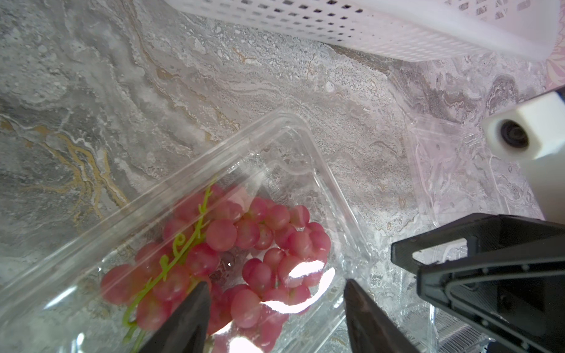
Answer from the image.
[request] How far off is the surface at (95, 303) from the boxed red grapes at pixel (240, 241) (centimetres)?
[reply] ~10.6 cm
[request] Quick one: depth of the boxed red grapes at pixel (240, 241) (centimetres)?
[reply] ~13.8 cm
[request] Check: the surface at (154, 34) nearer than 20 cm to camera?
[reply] Yes
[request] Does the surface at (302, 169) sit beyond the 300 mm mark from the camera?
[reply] No
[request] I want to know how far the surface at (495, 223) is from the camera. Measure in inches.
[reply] ~6.2 in
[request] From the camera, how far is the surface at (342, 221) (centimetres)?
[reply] ~22.7 cm
